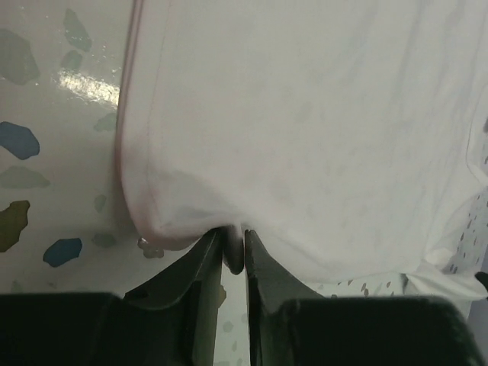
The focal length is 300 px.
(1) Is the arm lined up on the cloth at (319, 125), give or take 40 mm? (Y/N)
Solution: N
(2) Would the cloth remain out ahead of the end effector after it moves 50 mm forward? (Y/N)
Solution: Y
